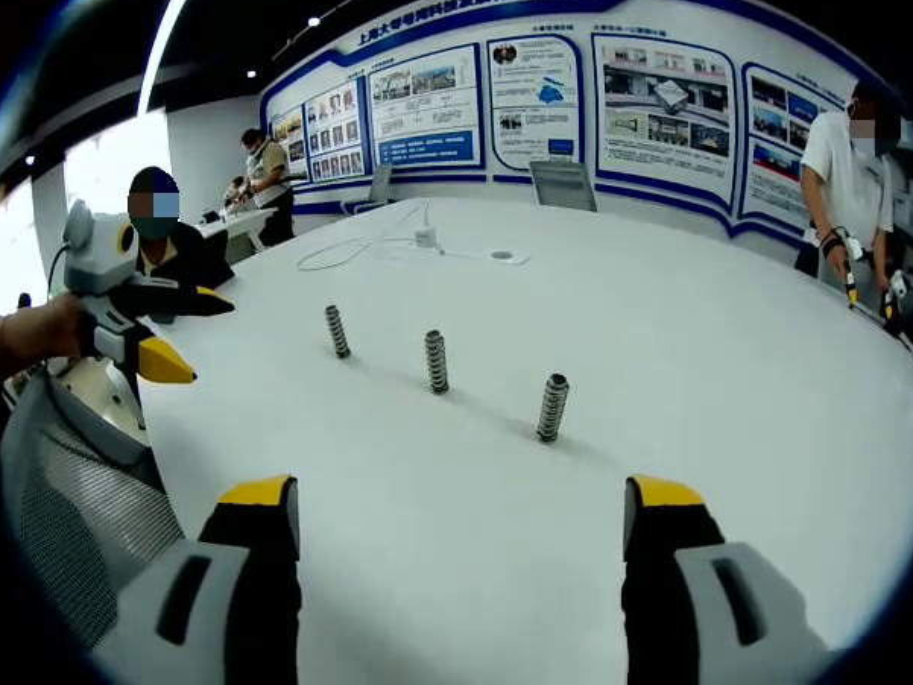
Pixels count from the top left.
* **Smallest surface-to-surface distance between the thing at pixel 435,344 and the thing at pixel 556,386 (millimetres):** 86
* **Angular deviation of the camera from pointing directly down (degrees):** 56
